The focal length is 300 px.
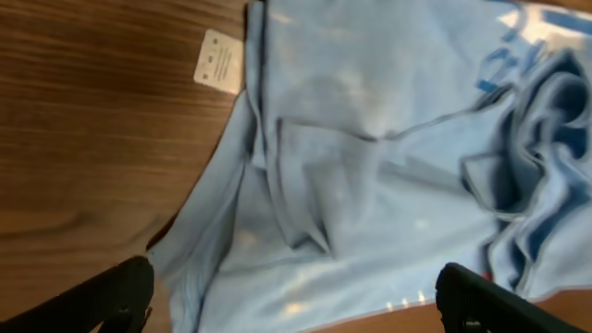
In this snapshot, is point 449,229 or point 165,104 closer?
point 165,104

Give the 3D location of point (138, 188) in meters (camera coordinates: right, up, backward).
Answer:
(-0.085, -0.011, -0.161)

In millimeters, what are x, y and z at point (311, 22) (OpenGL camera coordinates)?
(6, 68, -140)

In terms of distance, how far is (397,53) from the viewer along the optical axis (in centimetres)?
15.6

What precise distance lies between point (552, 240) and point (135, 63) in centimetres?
30.2

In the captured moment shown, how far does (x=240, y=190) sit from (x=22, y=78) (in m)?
0.111

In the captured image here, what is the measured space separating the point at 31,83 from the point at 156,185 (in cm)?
7.0

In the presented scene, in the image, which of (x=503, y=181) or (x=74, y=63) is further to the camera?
(x=503, y=181)

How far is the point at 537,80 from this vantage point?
18.8 centimetres

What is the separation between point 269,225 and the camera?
6.90 inches

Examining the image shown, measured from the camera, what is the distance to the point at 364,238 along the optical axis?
17.1 cm

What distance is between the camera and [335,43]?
0.478ft

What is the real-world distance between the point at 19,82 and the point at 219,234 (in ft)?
0.386

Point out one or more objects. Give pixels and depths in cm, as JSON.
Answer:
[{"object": "white label", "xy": [219, 57], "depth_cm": 15.0}]

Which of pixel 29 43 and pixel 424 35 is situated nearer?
pixel 29 43

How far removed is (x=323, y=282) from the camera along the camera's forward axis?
0.204 metres

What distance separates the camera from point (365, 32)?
146 millimetres

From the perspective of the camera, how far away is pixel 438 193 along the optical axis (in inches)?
7.19
